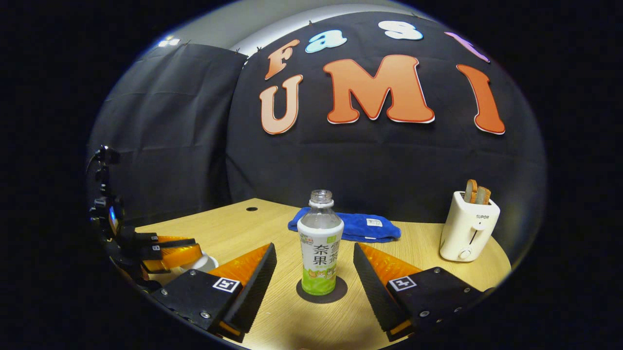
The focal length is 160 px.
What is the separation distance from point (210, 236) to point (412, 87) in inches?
31.08

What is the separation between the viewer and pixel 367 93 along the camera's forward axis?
1.343 feet

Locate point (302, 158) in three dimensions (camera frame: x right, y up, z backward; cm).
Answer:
(-3.8, 8.7, -58.8)

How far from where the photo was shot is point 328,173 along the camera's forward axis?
0.540 m

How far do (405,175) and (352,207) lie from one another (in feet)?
0.703

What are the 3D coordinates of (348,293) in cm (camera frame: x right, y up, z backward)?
(5.8, -20.9, -18.1)

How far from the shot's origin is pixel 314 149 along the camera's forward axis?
554mm

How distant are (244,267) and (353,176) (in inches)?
17.61

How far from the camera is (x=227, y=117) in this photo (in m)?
0.830

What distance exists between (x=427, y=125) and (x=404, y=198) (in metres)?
0.262

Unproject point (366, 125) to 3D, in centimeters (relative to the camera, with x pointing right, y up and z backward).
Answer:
(16.7, 18.8, -43.5)

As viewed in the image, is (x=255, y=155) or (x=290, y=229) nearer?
(x=290, y=229)

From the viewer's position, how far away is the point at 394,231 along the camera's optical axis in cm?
34.0

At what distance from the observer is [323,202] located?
15.5 centimetres

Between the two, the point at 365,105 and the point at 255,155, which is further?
the point at 255,155

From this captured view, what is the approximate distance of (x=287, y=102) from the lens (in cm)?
59.6

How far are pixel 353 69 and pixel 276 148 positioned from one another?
19.05 inches

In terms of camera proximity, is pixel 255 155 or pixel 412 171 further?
pixel 255 155

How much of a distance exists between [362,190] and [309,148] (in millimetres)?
255

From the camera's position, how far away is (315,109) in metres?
0.526

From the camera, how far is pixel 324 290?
171 millimetres
